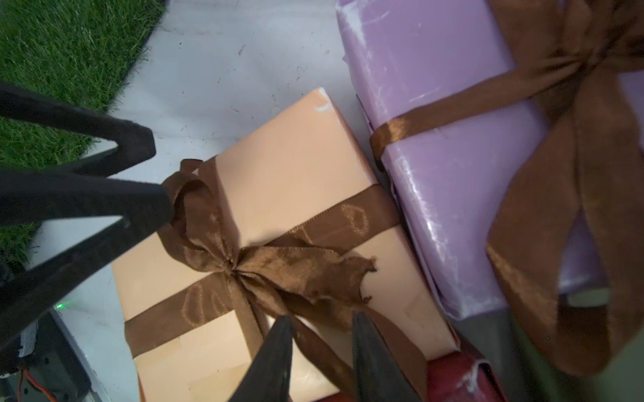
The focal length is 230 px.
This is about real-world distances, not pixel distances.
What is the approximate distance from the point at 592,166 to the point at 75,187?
0.156 metres

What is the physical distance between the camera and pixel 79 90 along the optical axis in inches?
9.05

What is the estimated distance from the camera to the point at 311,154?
0.115 metres

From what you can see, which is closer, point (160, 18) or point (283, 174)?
point (283, 174)

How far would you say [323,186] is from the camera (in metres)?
0.113

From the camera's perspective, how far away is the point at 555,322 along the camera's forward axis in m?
0.072

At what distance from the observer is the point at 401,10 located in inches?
3.73

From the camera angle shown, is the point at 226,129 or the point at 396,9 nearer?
the point at 396,9

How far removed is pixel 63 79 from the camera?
231mm

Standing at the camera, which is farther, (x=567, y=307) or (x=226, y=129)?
(x=226, y=129)

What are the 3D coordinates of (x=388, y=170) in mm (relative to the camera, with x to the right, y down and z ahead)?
(30, -13, 106)

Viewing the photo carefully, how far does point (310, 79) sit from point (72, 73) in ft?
0.816

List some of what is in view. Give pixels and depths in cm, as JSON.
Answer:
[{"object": "lilac box", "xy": [458, 135], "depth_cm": 8.8}, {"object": "brown ribbon bow", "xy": [241, 265], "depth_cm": 11.6}]

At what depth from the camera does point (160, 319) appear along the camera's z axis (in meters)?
0.132

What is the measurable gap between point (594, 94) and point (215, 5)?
0.890 feet

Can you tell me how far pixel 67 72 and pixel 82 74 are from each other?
18mm

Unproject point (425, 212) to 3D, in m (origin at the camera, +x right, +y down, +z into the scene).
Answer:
(0.040, 0.004, 0.091)

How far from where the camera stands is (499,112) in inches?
3.36
